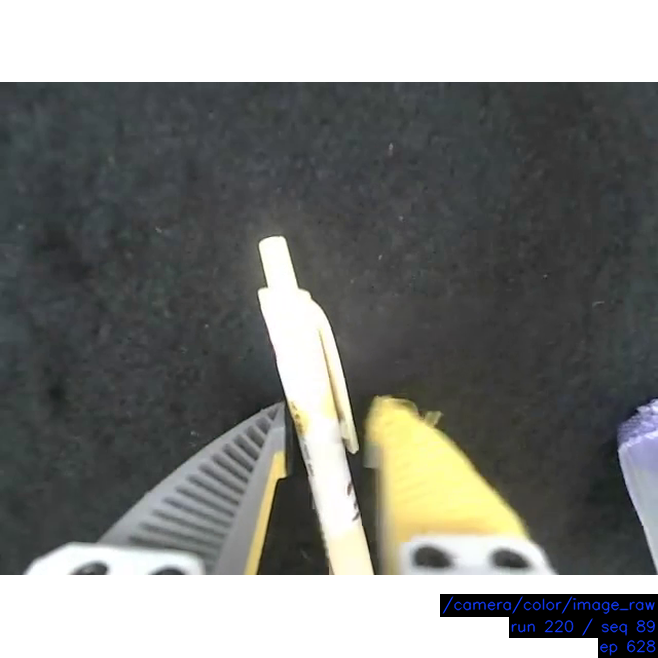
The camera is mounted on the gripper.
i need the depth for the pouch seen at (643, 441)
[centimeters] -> roughly 14.8 cm
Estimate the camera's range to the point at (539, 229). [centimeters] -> roughly 13.9 cm
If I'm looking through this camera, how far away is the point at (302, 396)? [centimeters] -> roughly 12.2 cm
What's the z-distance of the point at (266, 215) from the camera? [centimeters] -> roughly 13.0 cm
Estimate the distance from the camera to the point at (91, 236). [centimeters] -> roughly 12.6 cm
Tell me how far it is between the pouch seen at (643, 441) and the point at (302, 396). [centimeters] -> roughly 11.1 cm
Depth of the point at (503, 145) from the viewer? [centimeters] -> roughly 13.0 cm
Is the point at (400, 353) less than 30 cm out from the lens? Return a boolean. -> true
